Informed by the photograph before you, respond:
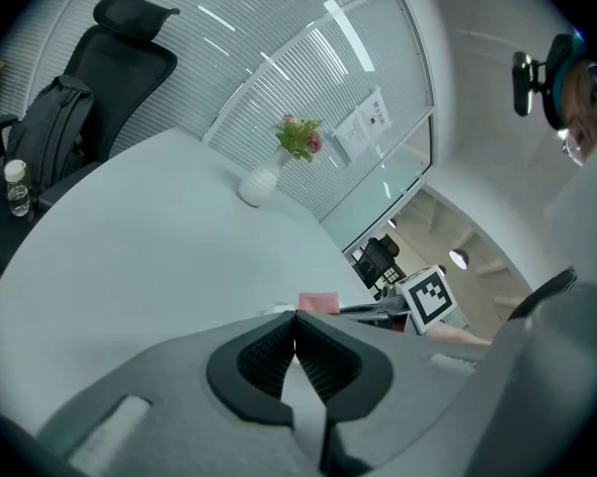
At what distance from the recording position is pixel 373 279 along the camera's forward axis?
1.892m

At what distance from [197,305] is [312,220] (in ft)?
2.961

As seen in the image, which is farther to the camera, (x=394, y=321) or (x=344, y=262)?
(x=344, y=262)

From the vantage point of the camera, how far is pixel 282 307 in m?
0.218

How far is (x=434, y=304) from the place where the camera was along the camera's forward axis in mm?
147

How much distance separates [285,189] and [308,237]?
513mm

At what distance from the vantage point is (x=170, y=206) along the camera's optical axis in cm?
22.1

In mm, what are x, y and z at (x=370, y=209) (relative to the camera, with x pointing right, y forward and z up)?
(952, 1882, 380)

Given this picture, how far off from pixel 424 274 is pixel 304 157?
444 mm

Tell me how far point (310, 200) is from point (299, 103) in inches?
26.92

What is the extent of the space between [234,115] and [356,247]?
6.863 feet

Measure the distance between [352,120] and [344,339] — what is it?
120.3 centimetres

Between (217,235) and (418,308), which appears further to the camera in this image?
(217,235)

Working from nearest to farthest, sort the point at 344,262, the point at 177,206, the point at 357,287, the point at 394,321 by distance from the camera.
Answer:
1. the point at 394,321
2. the point at 177,206
3. the point at 357,287
4. the point at 344,262

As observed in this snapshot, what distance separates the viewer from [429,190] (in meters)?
1.929

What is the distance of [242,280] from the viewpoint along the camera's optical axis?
0.775 ft

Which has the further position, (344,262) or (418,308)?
(344,262)

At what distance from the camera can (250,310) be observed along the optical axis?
20.4 centimetres

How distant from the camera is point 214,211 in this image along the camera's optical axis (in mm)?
310

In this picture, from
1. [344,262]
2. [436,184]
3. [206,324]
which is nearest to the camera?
[206,324]

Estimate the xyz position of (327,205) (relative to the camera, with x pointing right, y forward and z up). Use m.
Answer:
(0.256, 1.324, 0.293)

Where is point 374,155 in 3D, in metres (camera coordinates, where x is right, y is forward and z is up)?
(0.658, 1.138, 0.720)

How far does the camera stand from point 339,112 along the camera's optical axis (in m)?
0.784
